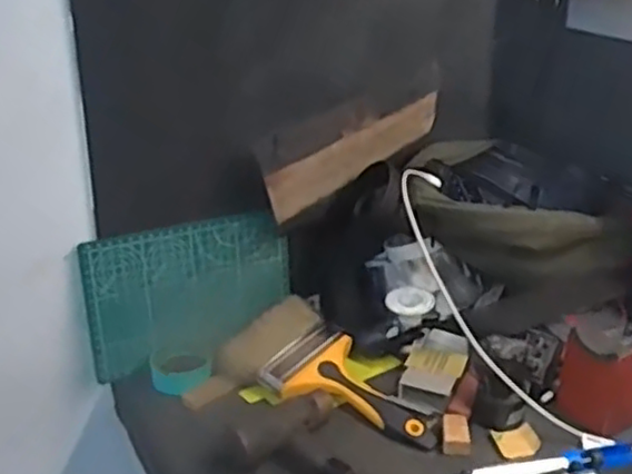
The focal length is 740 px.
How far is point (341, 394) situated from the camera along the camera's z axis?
0.73 meters

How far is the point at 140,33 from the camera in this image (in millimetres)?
685

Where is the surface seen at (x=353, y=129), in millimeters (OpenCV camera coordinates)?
(40, -111, 759)

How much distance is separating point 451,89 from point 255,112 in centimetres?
28.0

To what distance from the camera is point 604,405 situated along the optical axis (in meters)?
0.67

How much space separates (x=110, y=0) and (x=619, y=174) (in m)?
0.61

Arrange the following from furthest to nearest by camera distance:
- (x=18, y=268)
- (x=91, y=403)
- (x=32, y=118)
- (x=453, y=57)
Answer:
(x=453, y=57)
(x=91, y=403)
(x=18, y=268)
(x=32, y=118)

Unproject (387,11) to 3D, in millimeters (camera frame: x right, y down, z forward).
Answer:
(76, -236, 761)

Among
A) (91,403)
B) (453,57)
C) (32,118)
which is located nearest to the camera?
(32,118)

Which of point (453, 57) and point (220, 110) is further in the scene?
point (453, 57)

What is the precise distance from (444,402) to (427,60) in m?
0.35

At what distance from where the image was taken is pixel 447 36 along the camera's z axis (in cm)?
89.6

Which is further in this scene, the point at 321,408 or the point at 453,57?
the point at 453,57

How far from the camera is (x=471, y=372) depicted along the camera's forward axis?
29.17 inches

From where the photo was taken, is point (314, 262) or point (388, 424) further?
point (314, 262)

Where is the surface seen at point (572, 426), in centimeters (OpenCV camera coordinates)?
(24.5, 18.1, 69.1)

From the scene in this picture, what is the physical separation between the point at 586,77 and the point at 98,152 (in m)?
0.60

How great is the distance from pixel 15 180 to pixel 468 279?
0.48 meters

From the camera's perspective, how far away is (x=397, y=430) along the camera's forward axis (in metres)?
0.70

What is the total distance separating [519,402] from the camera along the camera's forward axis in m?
0.69

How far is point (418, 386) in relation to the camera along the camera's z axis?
2.410ft

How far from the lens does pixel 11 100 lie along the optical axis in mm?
608

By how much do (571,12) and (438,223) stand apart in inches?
14.71
